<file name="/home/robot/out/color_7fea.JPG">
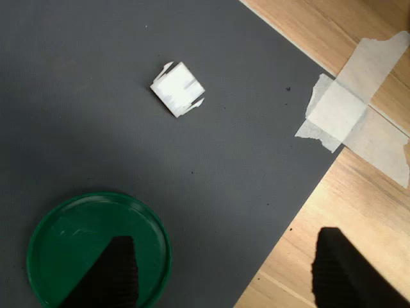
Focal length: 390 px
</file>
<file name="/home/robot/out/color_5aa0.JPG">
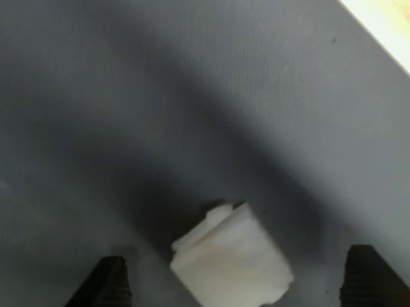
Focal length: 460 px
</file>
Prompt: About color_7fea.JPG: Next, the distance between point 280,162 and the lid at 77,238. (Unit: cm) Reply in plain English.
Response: Estimated: 14.0 centimetres.

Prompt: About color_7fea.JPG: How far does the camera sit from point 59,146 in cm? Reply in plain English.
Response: Close to 24.2 centimetres.

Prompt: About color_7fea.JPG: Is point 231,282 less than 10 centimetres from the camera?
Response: No.

